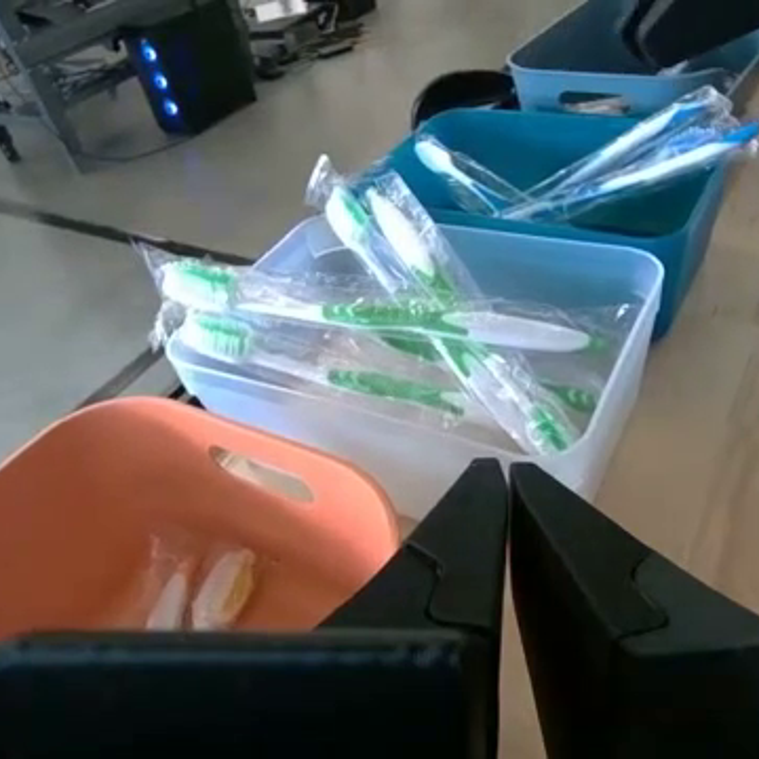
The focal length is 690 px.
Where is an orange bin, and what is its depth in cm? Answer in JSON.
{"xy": [26, 559], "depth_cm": 23.5}
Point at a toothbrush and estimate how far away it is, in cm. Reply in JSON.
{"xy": [222, 338], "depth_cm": 28.8}
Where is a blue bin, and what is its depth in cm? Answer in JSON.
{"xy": [523, 144], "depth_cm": 42.7}
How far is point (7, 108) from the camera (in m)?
3.45
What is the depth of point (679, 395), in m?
0.32
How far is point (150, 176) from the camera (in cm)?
310.8
